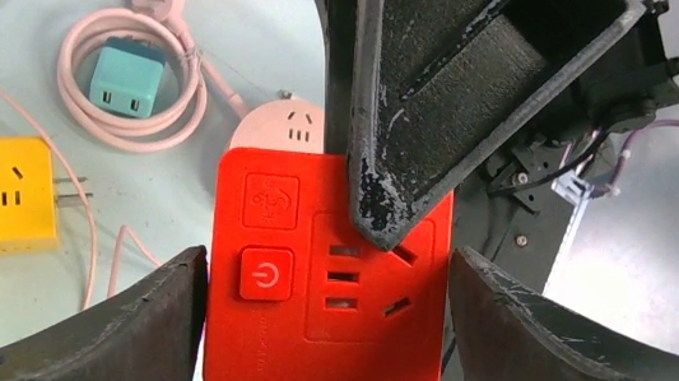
- Suppose the lens faces north horizontally: is the teal cube @ [126, 84] more to the east or west of the image centre?
- west
- If the robot must leave behind whichever item appears nearer the top of the photo, which of the teal cube @ [126, 84] or the red cube @ [301, 352] does it take?
- the red cube
- If the teal cube @ [126, 84] is dragged toward the red cube @ [301, 352], which side of the teal cube @ [126, 84] trails, right or left?
- left
